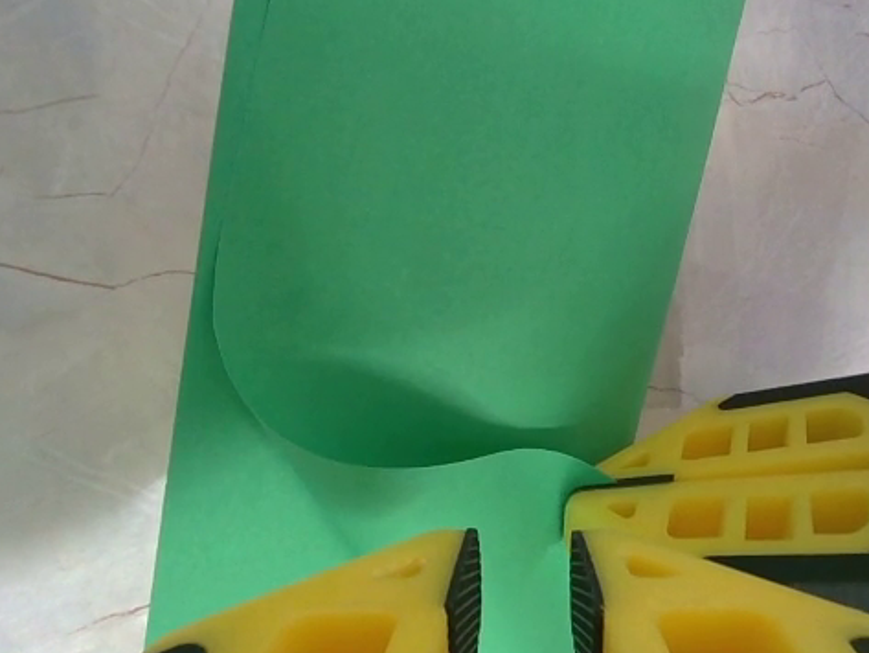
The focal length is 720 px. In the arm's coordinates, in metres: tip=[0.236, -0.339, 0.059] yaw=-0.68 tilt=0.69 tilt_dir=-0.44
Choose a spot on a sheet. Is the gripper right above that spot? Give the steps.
Sheet: at (474, 162)
Going straight down, the gripper lands at: (377, 448)
Offset right in the image ≈ 0.021 m
Offset up in the image ≈ 0.046 m
Image right, in the arm's axes = (cos(yaw), sin(yaw)) = (cos(-0.68), sin(-0.68)) = (0.778, -0.629)
Image up, in the arm's axes = (-sin(yaw), cos(yaw)) = (0.629, 0.778)
Move = offset right × image right + offset up × image up = 0.021 × (0.778, -0.629) + 0.046 × (0.629, 0.778) = (0.045, 0.023) m
Goal = tip + move = (0.236, -0.339) + (0.045, 0.023) = (0.281, -0.316) m
Length of the move = √(0.045² + 0.023²) = 0.051 m
Lined up (within 0.02 m)? 0.051 ≥ 0.02, so no
